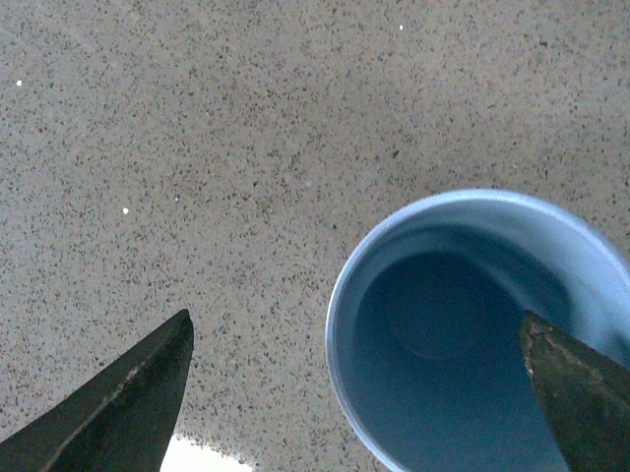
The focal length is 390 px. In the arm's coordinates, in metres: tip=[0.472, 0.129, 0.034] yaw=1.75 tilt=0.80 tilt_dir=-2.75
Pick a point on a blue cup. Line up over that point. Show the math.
Blue cup: at (434, 292)
Spot straight below the gripper: (348, 324)
Gap right in the picture ~ 0.032 m
Gap up in the picture ~ 0.022 m
Picture right, in the arm's axes = (cos(yaw), sin(yaw)) = (cos(1.75), sin(1.75)) = (-0.178, 0.984)
Picture up, in the arm's axes = (-sin(yaw), cos(yaw)) = (-0.984, -0.178)
Move = gap right * picture right + gap up * picture up = 0.032 * (-0.178, 0.984) + 0.022 * (-0.984, -0.178) = (-0.027, 0.028) m
Goal = tip + move = (0.472, 0.129) + (-0.027, 0.028) = (0.445, 0.157) m
Length of the move = sqrt((-0.027)**2 + 0.028**2) = 0.039 m
Already lined up (within 0.02 m)? 0.039 >= 0.02, so no
